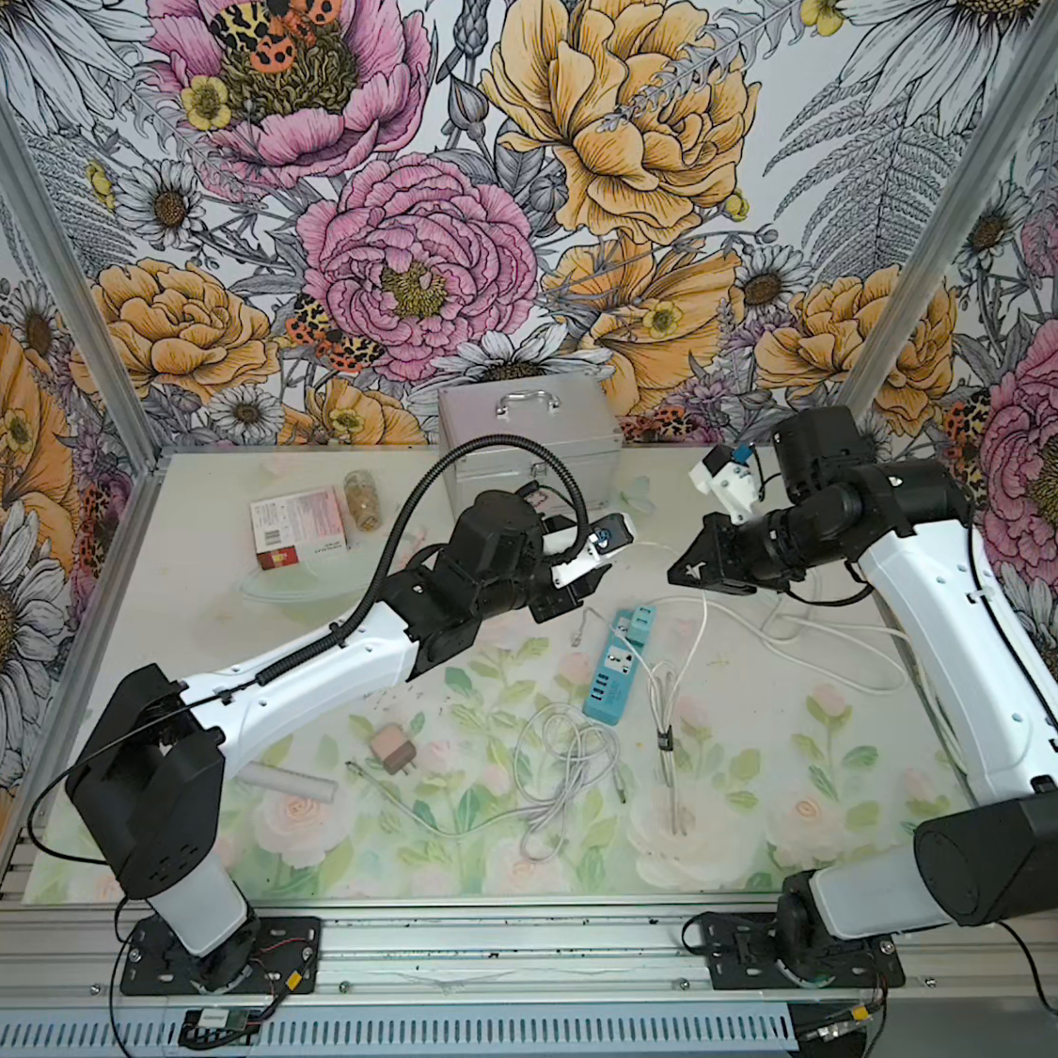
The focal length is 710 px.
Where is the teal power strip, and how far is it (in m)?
(607, 701), 0.918 m
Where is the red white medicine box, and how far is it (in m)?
(282, 526), 1.081 m
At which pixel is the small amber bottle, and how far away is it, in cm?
(365, 501), 113.4 cm
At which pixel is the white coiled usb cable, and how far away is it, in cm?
(557, 756), 89.4 cm
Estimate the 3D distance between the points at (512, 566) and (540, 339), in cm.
58.0
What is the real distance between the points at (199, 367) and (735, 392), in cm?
88.1
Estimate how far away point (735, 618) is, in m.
1.017
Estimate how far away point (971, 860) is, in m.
0.442
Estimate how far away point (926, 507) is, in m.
0.507
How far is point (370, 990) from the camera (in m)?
0.761
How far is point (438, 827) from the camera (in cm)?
84.1
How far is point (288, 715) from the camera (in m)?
0.502
